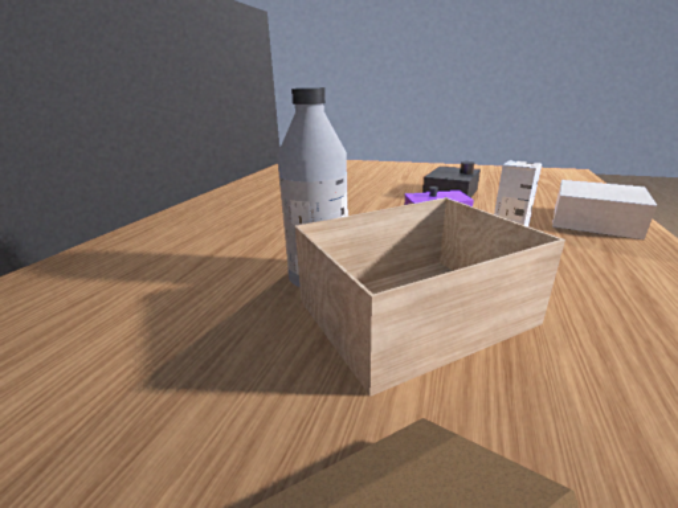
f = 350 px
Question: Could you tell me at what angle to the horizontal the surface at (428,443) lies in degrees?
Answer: 30°

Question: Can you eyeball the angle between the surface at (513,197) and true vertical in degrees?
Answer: 0°

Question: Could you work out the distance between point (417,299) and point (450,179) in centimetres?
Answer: 44.1 centimeters

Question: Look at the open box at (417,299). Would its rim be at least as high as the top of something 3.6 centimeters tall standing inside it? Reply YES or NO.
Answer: YES

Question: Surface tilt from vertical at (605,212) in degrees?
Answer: 0°

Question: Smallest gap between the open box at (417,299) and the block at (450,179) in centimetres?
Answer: 24.4 centimeters

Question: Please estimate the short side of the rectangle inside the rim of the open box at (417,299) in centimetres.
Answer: 12.9 centimeters

